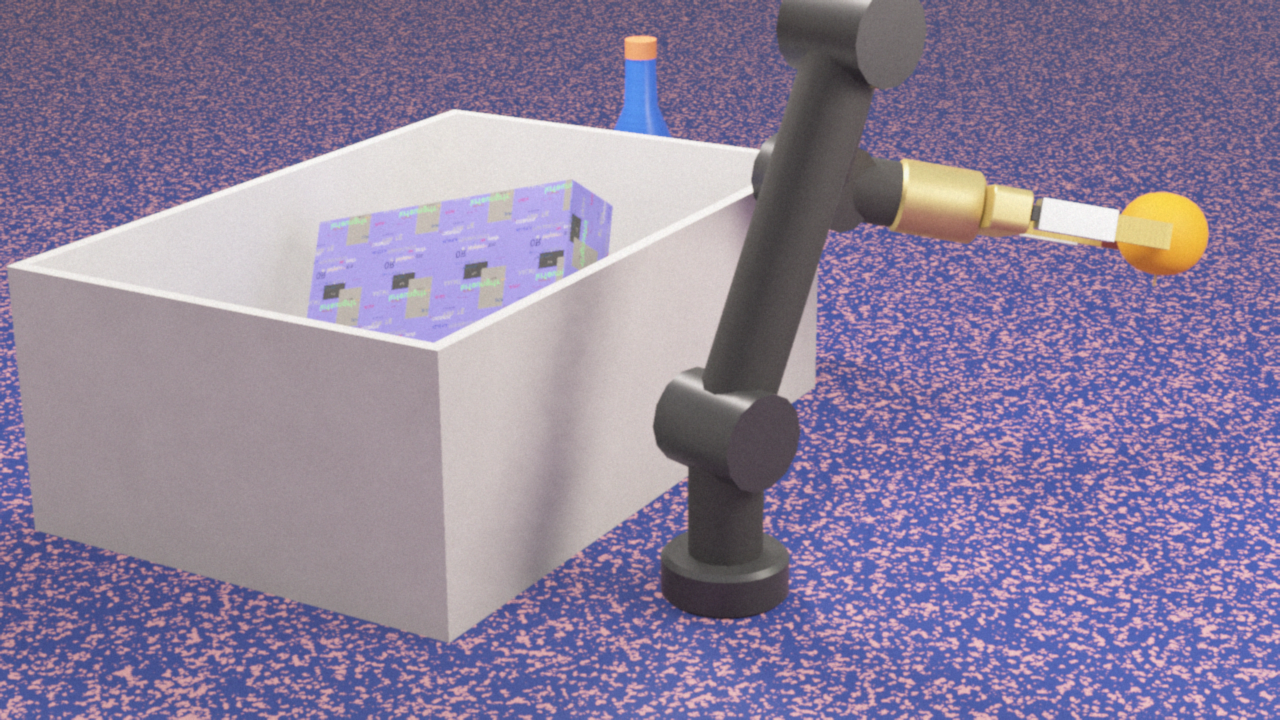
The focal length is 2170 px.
- the spot at pixel <580, 458>/the spot at pixel <21, 430> closer to camera: spot at pixel <580, 458>
- 3D dist the spot at pixel <580, 458> to the spot at pixel <21, 430> (m): 0.6
- the spot at pixel <1188, 201> camera depth (m): 1.8
- the spot at pixel <1228, 325> z-depth (m): 2.2
- measured depth of the spot at pixel <755, 25> (m): 3.7
- the spot at pixel <571, 606> z-depth (m): 1.6
- the spot at pixel <346, 24> depth (from camera) (m): 3.7
